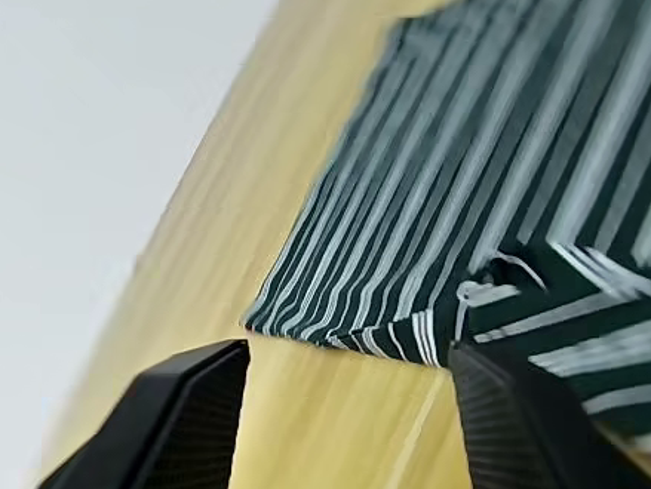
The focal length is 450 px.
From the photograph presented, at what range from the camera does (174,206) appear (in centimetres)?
78.4

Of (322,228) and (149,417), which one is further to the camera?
(322,228)

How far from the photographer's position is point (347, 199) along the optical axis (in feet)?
1.103

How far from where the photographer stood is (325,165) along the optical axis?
39.3 cm

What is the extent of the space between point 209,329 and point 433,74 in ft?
0.946

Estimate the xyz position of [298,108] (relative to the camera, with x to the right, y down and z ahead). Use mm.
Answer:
(-29, -145, 514)

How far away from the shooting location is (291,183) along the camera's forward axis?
1.429 ft

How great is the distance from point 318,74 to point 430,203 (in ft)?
1.007

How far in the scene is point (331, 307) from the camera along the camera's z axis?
28.3cm

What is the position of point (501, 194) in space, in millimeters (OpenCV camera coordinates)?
(85, -23, 219)

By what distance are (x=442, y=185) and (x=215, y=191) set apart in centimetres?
42.3

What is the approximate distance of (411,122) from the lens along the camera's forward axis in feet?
1.051

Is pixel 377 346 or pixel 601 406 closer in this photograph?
pixel 601 406

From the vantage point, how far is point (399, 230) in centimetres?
26.9

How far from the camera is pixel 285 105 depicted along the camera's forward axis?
0.552m

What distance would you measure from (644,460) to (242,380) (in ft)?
0.402

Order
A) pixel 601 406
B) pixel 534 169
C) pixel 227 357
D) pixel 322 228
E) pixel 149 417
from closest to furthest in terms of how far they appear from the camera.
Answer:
pixel 149 417, pixel 227 357, pixel 601 406, pixel 534 169, pixel 322 228

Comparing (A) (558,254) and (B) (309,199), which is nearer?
(A) (558,254)

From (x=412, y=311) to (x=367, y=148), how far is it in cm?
16.5

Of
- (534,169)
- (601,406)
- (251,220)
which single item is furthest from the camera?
(251,220)

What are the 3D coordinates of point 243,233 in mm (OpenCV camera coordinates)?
(-84, -10, 471)

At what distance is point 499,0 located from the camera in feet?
1.010

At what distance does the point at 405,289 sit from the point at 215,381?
0.169m
